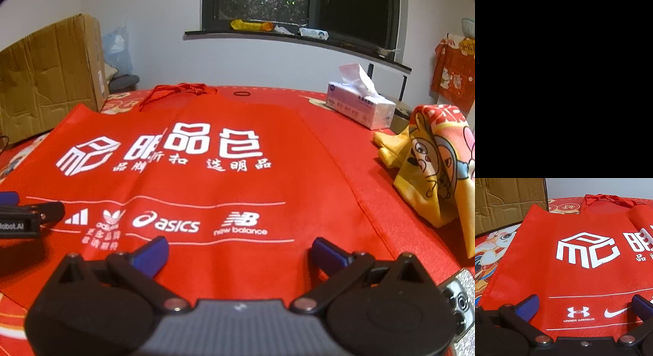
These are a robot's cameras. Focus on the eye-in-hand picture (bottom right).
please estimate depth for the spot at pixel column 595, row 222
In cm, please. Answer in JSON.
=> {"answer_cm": 30.4}
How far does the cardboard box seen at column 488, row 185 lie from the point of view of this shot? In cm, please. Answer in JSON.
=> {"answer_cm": 27.5}
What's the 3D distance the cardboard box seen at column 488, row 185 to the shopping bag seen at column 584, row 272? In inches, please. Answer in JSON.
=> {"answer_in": 12.0}
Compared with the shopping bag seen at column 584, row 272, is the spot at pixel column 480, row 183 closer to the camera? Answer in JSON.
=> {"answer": false}
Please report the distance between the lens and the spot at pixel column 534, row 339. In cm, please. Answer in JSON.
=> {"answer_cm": 6.5}
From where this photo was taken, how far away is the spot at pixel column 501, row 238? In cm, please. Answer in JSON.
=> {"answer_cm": 30.7}
